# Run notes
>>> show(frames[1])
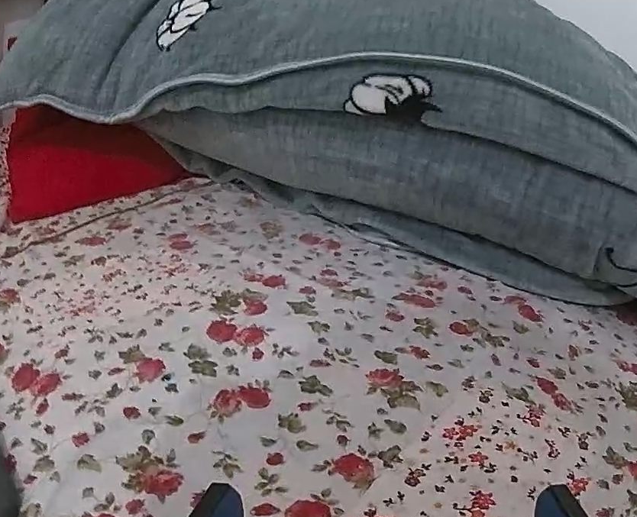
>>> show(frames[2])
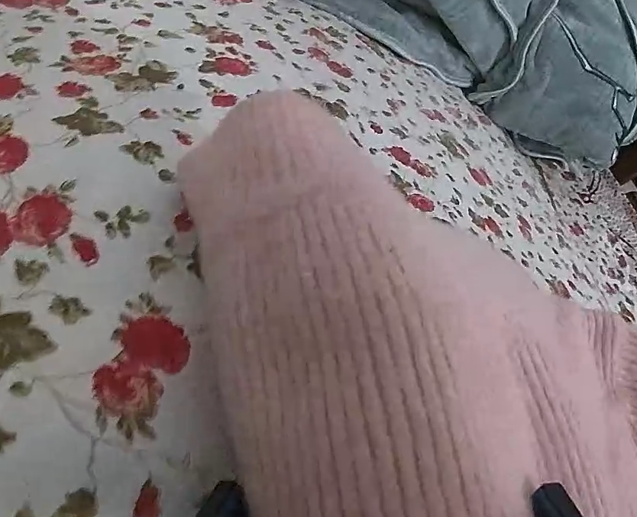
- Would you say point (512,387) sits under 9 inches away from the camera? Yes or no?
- yes
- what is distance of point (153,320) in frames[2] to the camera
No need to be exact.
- 5 inches
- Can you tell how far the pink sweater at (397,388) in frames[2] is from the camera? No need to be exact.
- 4 inches
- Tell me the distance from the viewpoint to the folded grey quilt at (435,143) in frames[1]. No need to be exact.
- 15 inches
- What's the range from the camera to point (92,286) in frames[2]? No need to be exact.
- 5 inches
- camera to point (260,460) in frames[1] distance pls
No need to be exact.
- 8 inches
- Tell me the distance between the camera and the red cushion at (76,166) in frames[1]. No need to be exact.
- 20 inches
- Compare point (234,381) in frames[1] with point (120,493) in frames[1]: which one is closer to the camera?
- point (120,493) in frames[1]
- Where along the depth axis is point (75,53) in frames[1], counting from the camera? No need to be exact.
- 17 inches
